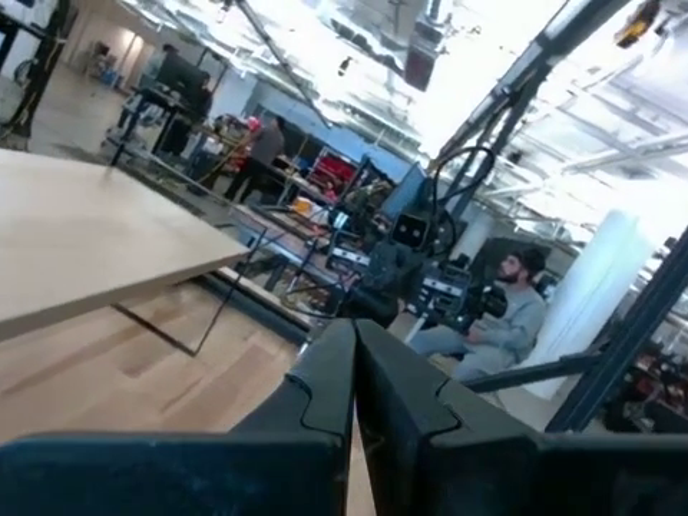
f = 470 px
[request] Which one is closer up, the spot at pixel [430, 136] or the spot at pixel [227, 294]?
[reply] the spot at pixel [227, 294]
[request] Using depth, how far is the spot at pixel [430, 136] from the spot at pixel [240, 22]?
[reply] around 7.3 ft
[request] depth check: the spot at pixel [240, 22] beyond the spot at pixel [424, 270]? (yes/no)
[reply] yes
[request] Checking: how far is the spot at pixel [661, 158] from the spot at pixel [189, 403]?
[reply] around 13.7 ft
